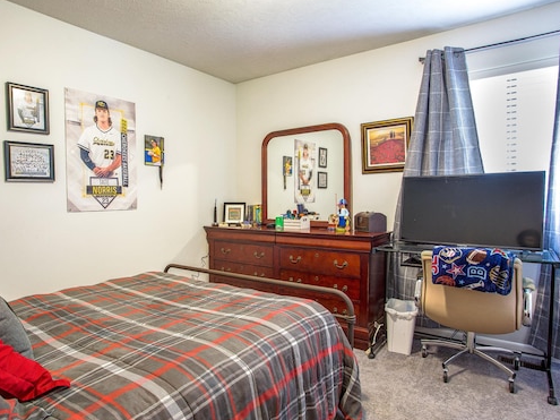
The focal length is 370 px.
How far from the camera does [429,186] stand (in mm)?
3125

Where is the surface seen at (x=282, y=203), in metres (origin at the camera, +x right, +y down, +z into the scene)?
(0.02, -0.07, 4.17)

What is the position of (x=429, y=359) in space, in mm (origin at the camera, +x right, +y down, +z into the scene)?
(1136, 1147, 2933)

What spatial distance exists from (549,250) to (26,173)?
384cm

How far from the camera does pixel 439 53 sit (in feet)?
10.6

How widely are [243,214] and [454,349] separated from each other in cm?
240

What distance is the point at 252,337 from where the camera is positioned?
154cm

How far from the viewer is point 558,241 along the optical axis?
2.82 meters

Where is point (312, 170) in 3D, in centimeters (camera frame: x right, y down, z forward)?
(34, -42, 399)

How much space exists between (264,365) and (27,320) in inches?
47.7

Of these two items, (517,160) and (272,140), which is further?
(272,140)

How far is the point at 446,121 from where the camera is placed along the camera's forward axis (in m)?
3.21

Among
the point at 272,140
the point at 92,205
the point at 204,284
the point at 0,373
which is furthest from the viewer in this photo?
the point at 272,140

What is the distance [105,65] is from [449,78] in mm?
2887

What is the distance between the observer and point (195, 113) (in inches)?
159

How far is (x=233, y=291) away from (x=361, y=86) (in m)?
2.46

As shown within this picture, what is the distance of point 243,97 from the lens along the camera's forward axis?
178 inches

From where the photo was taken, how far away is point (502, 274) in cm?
237

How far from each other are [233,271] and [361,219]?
1448 millimetres

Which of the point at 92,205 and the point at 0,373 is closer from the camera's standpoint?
the point at 0,373

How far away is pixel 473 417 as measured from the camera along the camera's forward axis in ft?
7.13

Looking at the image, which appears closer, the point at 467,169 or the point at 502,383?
the point at 502,383

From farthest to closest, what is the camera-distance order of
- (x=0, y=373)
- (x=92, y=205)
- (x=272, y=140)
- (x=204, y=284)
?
(x=272, y=140) > (x=92, y=205) > (x=204, y=284) > (x=0, y=373)
